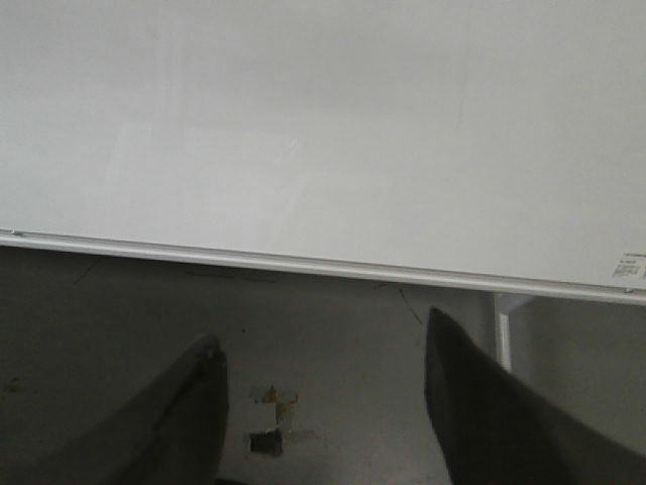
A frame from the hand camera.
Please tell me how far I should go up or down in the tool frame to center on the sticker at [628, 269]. 3.7 in down.
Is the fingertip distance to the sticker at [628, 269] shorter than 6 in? No.
